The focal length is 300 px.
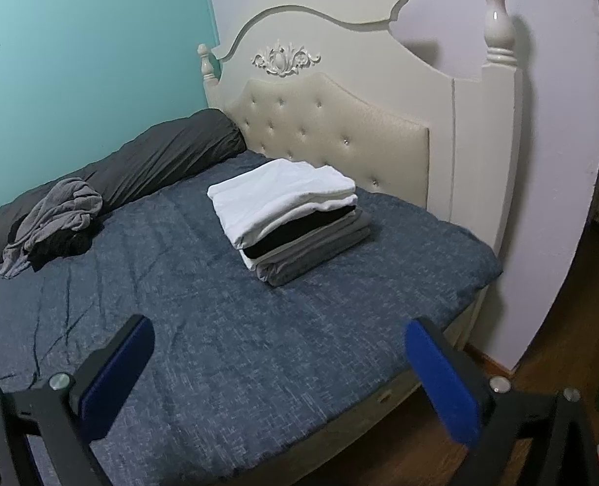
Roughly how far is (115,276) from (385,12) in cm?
92.7

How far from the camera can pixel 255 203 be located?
0.569 metres

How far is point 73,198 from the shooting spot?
2.976ft

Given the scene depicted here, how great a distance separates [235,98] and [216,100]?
0.759 feet

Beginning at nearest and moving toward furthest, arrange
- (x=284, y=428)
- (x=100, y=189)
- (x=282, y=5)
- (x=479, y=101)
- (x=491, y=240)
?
(x=284, y=428)
(x=479, y=101)
(x=491, y=240)
(x=282, y=5)
(x=100, y=189)

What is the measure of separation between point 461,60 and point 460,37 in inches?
2.19

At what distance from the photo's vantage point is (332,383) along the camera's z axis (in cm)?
39.5

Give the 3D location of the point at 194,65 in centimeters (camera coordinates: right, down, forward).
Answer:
(-54.0, -93.6, 132.1)

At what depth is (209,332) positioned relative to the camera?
1.701 ft

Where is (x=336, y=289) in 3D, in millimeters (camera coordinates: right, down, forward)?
(69, 86, 548)

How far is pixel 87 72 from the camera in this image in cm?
100.0

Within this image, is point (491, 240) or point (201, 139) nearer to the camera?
point (491, 240)

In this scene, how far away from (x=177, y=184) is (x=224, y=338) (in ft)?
2.847

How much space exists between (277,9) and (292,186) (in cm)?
62.3

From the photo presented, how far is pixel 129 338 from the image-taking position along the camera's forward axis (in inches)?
3.59

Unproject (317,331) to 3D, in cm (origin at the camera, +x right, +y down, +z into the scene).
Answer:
(3.0, 14.4, 47.6)

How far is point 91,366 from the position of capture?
0.072 meters

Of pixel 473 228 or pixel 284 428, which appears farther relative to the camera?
pixel 473 228

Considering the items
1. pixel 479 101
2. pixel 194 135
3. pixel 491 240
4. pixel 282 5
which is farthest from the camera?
pixel 194 135

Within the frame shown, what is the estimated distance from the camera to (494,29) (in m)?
0.334

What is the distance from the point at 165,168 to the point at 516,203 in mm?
1202

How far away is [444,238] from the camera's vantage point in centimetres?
58.6

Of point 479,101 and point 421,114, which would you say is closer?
point 479,101
